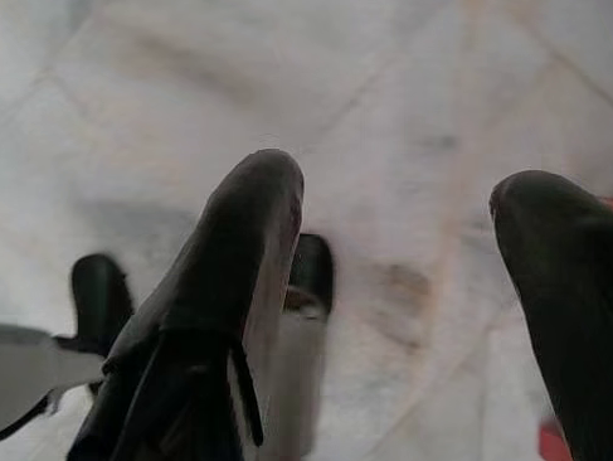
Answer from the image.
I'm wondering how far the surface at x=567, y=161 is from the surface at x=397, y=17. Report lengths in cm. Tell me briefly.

Just about 27.9cm.

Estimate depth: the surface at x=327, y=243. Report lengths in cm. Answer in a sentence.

The surface at x=327, y=243 sits about 64.6cm away.

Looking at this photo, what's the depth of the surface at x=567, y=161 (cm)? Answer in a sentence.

I'd estimate 60.9cm.

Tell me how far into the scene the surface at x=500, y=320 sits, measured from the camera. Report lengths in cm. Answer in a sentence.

The surface at x=500, y=320 sits about 63.6cm away.

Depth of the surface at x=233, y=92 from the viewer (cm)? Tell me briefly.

64.6cm, roughly.

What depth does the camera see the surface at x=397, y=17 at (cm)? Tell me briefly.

Roughly 61.3cm.

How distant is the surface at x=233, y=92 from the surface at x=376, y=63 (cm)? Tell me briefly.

Approximately 18.5cm.

